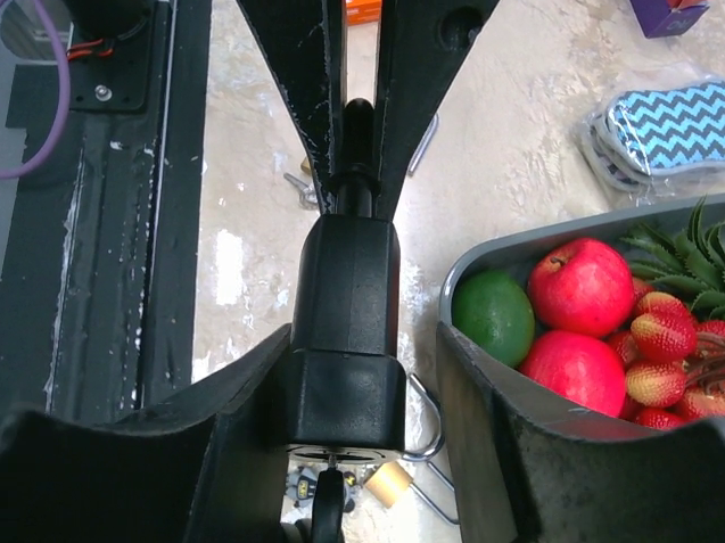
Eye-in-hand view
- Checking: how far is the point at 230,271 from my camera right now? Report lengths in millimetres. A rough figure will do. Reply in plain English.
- Close to 385 millimeters.
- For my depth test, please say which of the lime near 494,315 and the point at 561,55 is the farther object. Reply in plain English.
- The point at 561,55 is deeper.
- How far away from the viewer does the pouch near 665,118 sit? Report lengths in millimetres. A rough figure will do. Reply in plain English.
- It's about 393 millimeters away.
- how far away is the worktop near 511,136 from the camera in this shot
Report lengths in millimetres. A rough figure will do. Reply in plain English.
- I'd estimate 443 millimeters.
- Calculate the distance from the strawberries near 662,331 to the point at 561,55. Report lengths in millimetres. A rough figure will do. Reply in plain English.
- The distance is about 327 millimeters.
